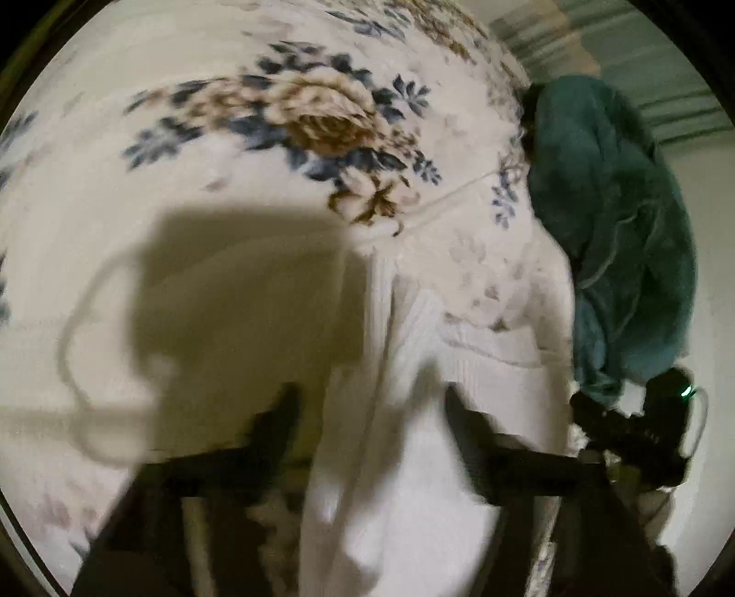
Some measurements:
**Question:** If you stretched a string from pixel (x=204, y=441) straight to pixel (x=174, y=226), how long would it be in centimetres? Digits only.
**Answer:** 10

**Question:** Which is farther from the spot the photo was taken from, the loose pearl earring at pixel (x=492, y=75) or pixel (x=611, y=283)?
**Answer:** Not in frame.

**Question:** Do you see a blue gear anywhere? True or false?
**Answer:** False.

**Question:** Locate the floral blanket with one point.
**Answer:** (x=230, y=138)

